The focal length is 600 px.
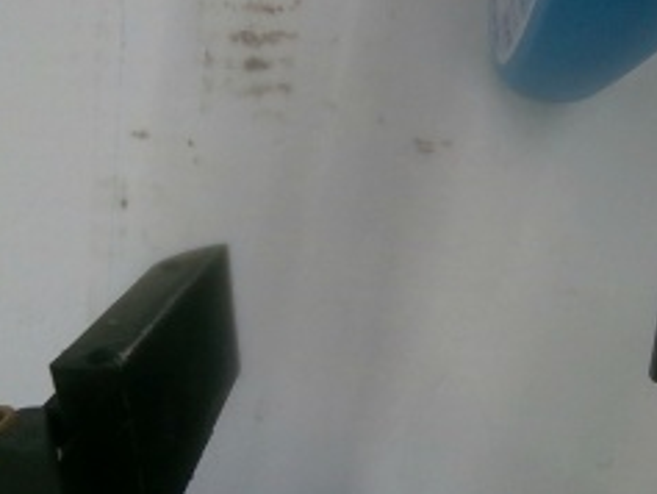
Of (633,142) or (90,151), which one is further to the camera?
(90,151)

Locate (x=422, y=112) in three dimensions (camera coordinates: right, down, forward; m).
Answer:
(0.041, -0.058, 0.258)

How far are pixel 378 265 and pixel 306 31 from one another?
0.344 ft

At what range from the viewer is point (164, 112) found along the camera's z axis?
275 millimetres

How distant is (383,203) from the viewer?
264mm

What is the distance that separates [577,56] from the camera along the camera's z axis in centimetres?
15.7

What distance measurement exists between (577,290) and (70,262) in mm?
231

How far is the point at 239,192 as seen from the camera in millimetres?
273

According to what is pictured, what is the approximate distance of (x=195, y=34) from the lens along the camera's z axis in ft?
0.88

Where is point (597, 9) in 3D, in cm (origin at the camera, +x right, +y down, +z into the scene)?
(5.7, -5.0, 12.3)

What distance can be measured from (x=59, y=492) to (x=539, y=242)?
23.2 cm

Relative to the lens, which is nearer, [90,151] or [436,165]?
[436,165]

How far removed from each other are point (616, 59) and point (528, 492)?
0.656ft

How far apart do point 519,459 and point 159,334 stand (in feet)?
0.77

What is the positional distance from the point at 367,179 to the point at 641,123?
119mm

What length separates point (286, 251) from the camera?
0.895 feet

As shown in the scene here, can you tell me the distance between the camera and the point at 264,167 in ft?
0.89

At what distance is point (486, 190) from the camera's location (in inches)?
10.11

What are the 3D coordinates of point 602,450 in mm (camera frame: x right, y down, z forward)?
(125, 93, 261)

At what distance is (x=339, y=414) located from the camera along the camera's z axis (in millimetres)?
277
